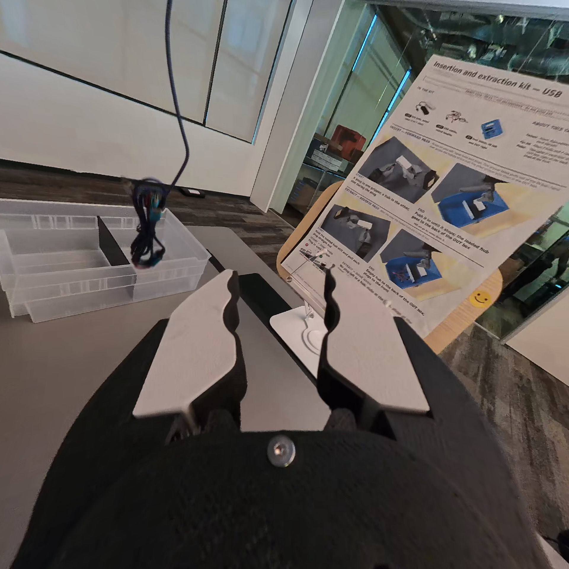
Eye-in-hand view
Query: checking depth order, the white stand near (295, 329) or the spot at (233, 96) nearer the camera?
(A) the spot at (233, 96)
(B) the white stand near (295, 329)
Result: (B)
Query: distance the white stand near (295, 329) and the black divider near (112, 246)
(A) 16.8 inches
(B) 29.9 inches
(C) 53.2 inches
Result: (A)
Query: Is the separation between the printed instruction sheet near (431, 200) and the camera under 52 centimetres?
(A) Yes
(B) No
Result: (A)
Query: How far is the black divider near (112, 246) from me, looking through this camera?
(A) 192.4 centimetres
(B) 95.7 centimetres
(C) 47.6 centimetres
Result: (C)
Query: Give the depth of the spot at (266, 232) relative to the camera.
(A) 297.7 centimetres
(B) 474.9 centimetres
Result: (A)
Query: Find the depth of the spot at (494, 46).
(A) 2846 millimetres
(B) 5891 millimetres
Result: (A)
